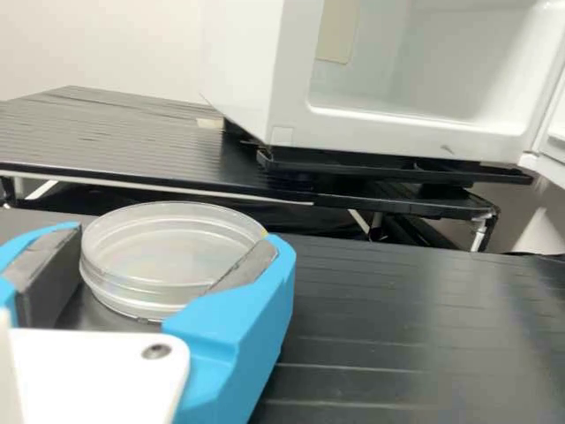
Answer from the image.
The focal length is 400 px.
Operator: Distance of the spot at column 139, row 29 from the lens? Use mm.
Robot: 836 mm, roughly.
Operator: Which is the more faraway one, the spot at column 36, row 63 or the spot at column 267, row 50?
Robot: I'd go with the spot at column 36, row 63.
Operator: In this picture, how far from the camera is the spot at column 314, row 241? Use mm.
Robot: Around 253 mm.
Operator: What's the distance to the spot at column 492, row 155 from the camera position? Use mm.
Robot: Depth: 414 mm.
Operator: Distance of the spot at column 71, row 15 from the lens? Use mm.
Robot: Depth: 817 mm.
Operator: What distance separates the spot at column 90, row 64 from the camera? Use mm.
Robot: Somewhere near 848 mm.
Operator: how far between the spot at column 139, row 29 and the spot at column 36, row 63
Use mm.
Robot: About 230 mm apart.
